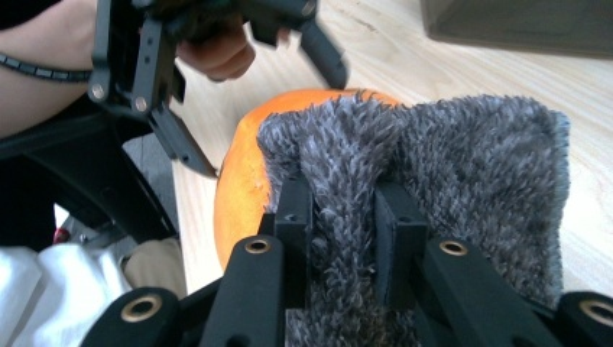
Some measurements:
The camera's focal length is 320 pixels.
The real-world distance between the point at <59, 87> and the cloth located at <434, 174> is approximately 327 millimeters.
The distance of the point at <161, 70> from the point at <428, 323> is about 163 millimeters.
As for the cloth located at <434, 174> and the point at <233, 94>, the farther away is the point at <233, 94>.
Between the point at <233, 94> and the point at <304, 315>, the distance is 319 millimeters.
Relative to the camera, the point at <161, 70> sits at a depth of 162 millimeters.
